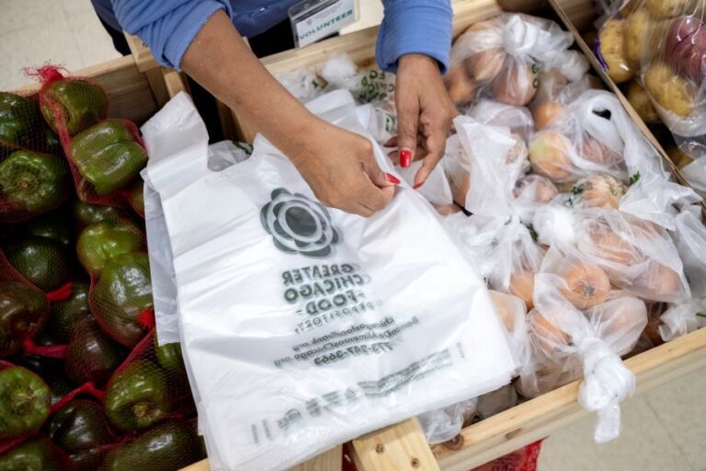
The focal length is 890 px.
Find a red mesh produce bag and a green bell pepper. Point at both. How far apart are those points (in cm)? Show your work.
Red mesh produce bag: at (93, 140), depth ≈ 101.4 cm
Green bell pepper: at (123, 297), depth ≈ 95.5 cm
Difference in the image plane ≈ 18.2 cm
Depth difference = 101.4 - 95.5 = 5.9 cm
Distance = √(difference in the image plane² + depth difference²) = √(18.2² + 5.9²) = 19.1 cm
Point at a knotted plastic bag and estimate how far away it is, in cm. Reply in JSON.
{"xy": [508, 59], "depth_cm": 119.5}
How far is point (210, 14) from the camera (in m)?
0.911
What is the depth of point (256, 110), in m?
0.907
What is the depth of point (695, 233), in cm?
107.1
